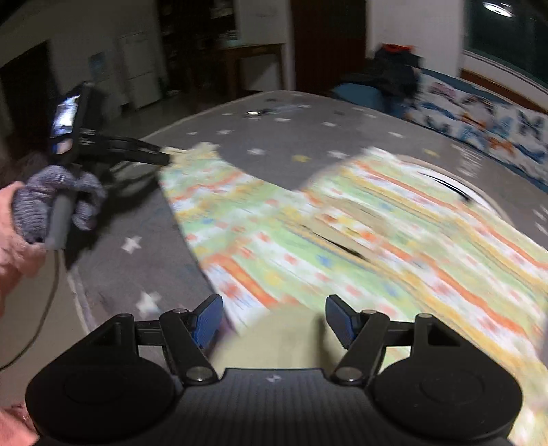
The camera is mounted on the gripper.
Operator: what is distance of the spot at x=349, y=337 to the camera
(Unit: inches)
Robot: 3.6 inches
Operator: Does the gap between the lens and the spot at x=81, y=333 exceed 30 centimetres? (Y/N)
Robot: N
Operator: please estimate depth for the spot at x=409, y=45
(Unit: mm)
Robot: 1368 millimetres
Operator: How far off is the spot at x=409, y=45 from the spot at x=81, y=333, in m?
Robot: 2.381 metres
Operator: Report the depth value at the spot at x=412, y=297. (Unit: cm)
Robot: 19.1 centimetres
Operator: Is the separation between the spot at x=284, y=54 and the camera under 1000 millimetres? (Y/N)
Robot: N
